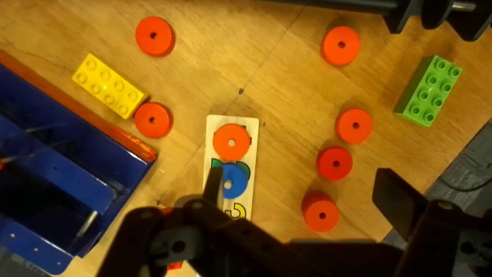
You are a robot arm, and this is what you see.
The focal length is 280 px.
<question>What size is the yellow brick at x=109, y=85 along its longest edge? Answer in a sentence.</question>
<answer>The span of the yellow brick at x=109, y=85 along its longest direction is 2.6 in.</answer>
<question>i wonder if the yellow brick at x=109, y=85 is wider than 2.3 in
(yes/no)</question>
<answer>No.</answer>
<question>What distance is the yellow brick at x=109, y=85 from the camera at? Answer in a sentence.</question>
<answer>By my estimate, the yellow brick at x=109, y=85 is 10.6 in from the camera.</answer>
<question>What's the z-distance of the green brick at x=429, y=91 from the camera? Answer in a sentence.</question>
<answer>Along the camera's viewing axis, the green brick at x=429, y=91 is 10.8 in out.</answer>
